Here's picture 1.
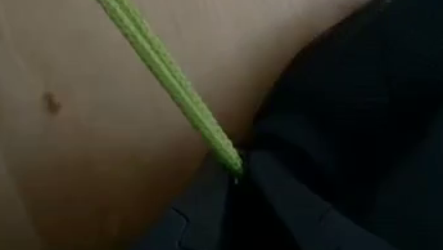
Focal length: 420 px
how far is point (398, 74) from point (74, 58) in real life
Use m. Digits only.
0.118
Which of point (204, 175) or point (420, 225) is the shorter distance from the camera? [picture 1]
point (204, 175)
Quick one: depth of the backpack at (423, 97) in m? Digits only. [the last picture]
0.165
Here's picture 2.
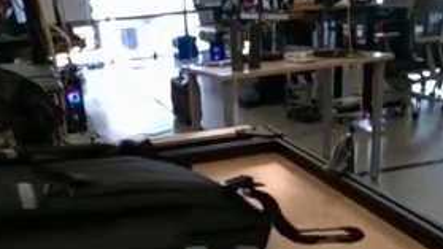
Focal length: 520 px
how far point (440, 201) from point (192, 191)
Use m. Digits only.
2.714
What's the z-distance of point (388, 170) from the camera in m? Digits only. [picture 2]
3.309
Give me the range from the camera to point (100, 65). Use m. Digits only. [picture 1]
0.119
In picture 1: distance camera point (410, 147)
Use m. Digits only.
0.159
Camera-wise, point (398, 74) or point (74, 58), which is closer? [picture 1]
point (74, 58)
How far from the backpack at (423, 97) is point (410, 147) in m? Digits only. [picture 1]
0.022
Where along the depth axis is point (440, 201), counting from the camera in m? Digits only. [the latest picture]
2.816
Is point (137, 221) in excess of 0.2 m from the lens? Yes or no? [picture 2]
Yes
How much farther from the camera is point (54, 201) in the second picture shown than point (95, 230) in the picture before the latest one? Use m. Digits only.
0.234
